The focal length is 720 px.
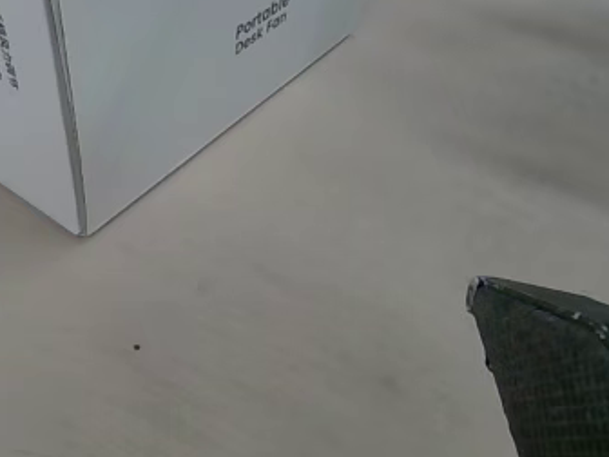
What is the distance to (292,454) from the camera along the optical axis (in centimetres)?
16.6

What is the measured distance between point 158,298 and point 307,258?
0.045 m

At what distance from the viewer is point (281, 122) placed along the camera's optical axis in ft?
0.818

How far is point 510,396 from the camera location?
96mm

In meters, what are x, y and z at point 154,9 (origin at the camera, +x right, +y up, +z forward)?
(-0.037, 0.054, 0.174)

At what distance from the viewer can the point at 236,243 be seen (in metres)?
0.209

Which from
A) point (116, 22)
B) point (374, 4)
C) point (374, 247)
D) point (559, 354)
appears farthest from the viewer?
point (374, 4)

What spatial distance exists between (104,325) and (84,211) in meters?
0.034

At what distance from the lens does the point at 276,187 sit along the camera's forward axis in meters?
0.227

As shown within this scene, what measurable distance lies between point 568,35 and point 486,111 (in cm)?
6.8

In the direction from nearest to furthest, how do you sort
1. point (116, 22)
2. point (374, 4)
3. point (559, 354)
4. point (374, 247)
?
point (559, 354), point (116, 22), point (374, 247), point (374, 4)

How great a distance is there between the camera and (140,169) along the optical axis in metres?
0.207

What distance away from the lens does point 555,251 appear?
224mm

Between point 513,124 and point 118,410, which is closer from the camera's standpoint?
point 118,410

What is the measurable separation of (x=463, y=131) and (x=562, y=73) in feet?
0.192

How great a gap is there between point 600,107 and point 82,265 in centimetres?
19.4

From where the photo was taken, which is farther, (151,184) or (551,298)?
(151,184)

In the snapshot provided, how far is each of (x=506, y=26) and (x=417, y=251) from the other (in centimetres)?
13.4

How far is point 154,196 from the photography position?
8.56 inches

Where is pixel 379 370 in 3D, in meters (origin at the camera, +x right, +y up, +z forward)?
(0.019, -0.036, 0.185)

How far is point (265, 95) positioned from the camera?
0.827 feet

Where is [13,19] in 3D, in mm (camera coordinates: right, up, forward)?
(-67, 48, 157)

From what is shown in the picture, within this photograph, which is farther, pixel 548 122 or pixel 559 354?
pixel 548 122
